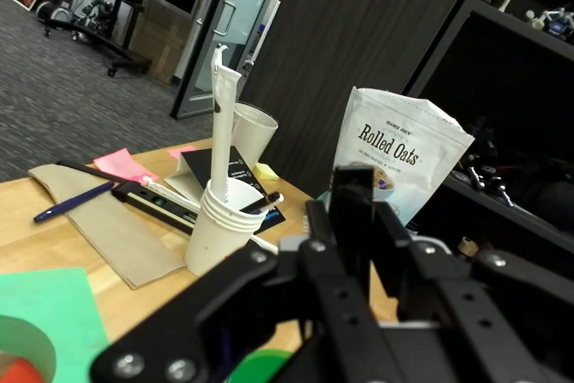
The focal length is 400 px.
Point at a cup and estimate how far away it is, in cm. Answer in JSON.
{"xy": [226, 226], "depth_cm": 46.0}
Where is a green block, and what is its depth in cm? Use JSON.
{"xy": [33, 317], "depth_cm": 28.2}
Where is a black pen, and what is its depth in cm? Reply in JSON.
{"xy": [270, 197], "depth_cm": 44.3}
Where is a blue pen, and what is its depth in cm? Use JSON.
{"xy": [77, 200], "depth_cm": 51.8}
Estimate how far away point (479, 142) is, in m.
1.075
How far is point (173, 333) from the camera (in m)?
0.087
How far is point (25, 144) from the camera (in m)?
2.507
